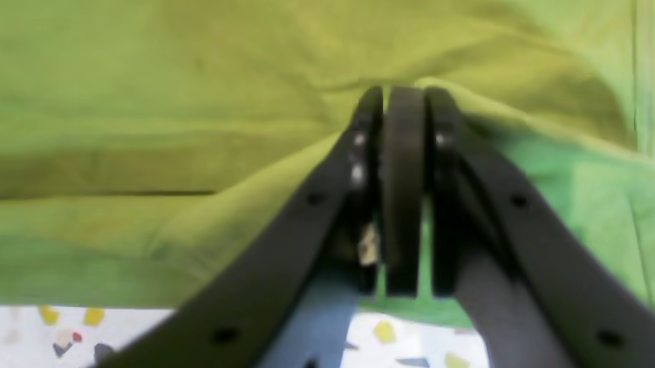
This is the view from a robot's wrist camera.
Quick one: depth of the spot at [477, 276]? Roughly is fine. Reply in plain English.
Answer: The spot at [477, 276] has a depth from the camera of 9 centimeters.
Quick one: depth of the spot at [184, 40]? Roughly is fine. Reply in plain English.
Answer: The spot at [184, 40] has a depth from the camera of 22 centimeters.
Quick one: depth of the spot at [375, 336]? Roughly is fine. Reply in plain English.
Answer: The spot at [375, 336] has a depth from the camera of 23 centimeters.
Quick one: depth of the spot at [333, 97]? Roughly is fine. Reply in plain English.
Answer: The spot at [333, 97] has a depth from the camera of 21 centimeters.
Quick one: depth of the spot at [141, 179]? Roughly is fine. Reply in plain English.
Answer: The spot at [141, 179] has a depth from the camera of 24 centimeters.
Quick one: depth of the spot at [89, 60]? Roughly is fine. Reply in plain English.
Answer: The spot at [89, 60] has a depth from the camera of 24 centimeters.
